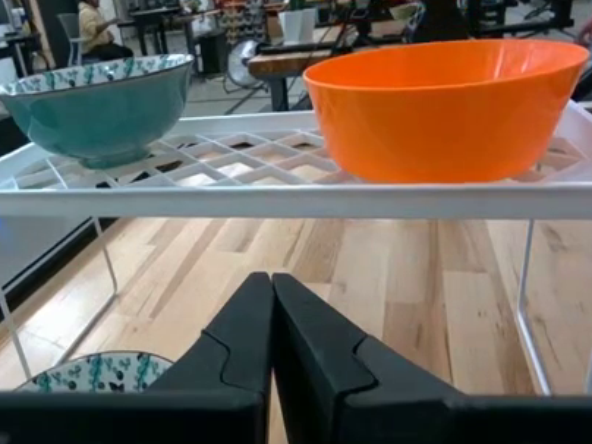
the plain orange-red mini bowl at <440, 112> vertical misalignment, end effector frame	Up 3 centimeters.
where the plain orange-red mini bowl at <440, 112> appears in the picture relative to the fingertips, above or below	Above.
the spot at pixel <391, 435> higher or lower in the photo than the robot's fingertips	Lower.
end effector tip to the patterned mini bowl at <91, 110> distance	19 centimeters.
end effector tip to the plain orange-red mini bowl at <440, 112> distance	12 centimeters.
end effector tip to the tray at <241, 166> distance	17 centimeters.
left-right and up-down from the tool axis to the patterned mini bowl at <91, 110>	Left 9 centimeters, then up 2 centimeters.
